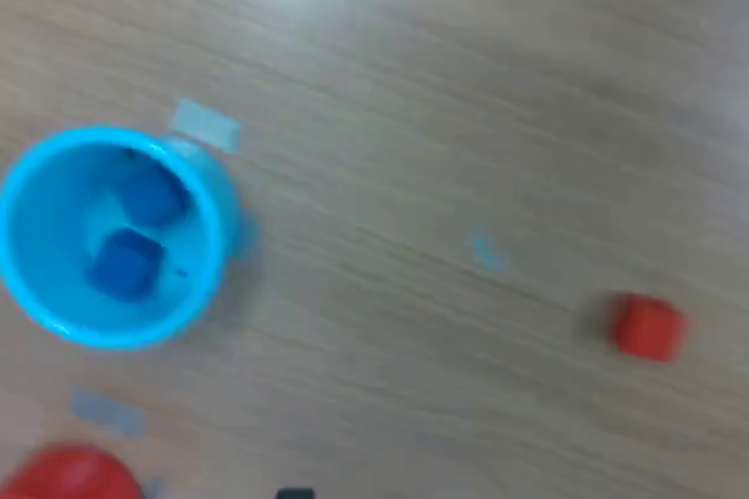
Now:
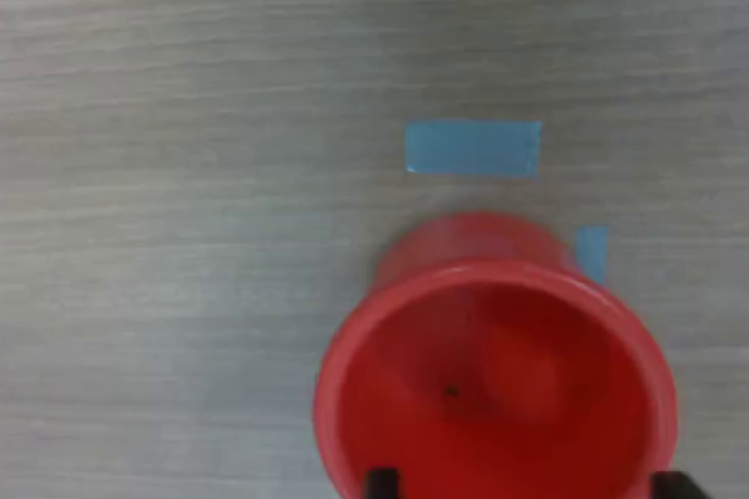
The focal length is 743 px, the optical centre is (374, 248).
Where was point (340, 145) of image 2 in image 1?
[31, 386]
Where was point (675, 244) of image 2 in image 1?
out of view
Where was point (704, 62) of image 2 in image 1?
[237, 417]
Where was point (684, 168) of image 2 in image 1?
[215, 466]
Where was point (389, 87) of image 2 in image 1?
[69, 367]
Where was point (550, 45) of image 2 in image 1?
[161, 379]
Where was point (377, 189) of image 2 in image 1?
[45, 416]
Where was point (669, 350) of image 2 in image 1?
out of view
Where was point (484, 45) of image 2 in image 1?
[127, 366]
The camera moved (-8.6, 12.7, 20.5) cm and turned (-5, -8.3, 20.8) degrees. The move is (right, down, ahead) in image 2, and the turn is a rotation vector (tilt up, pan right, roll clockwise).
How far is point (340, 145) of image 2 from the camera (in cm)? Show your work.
Match in image 1: (31, 386)
Lens distortion: small
With the camera's turn undone = (31, 386) rotated by (5, 8.3, -20.8) degrees = (211, 403)
Shift in y = 403 - 145 = 258 px
Pixels from centre = 403 - 248 = 155 px
Depth = (focal length × move down - pixels from centre × move ahead) / shift = (743 × 12.7 - 155 × 20.5) / 258 = (9436.1 - 3177.5) / 258 = 6258.6 / 258 = 24.3 cm
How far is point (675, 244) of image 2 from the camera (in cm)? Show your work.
Match in image 1: out of view, so can't triangulate
Depth by eye ≈ 25.3 cm
